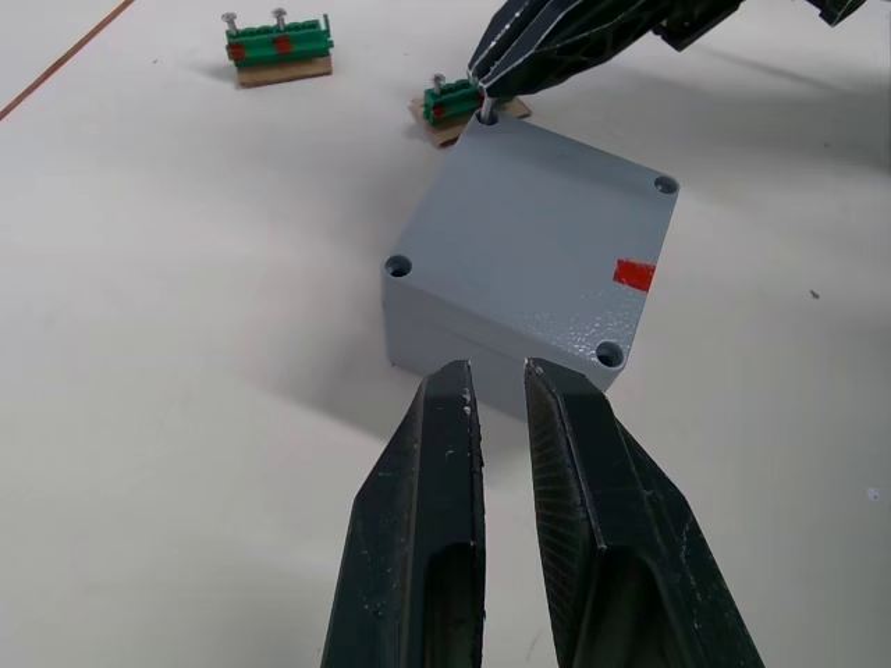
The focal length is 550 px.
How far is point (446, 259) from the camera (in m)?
0.153
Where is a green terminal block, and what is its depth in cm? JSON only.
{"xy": [460, 98], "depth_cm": 24.0}
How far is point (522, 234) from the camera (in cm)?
15.9
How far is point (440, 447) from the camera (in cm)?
6.8
